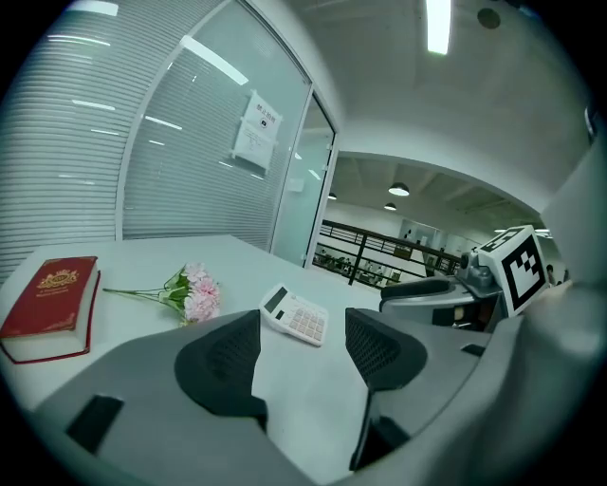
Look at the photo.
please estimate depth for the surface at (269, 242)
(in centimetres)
138.6

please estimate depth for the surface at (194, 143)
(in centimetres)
55.4

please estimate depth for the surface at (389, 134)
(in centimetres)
177.1

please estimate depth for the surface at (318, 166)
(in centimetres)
194.9

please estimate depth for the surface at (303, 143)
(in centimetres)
148.8

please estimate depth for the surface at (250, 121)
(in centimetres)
75.3

